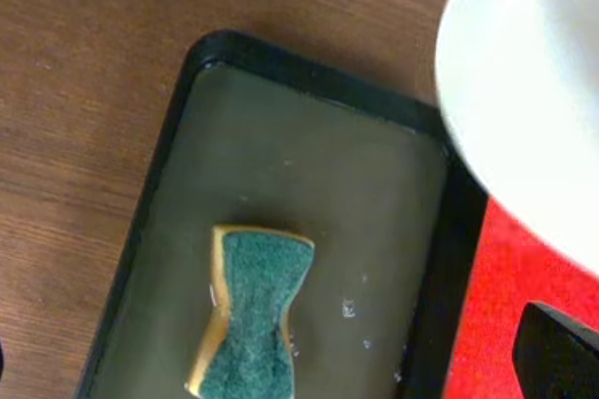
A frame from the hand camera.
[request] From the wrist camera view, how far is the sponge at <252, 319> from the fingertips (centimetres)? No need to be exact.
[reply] 19
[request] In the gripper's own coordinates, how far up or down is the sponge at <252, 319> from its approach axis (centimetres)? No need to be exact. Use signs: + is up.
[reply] -13
